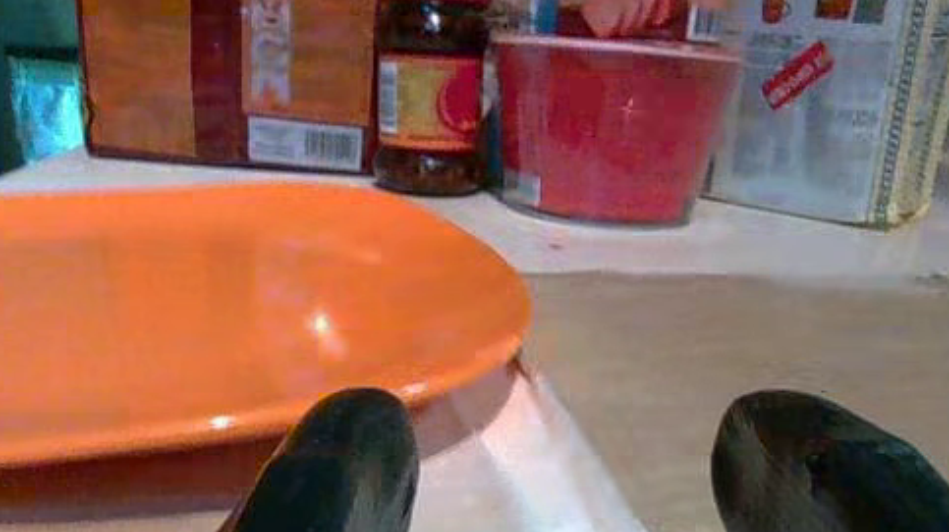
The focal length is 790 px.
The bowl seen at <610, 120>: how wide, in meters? 0.106 meters.
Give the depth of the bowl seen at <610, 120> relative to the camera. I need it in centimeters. 35.9 centimeters.
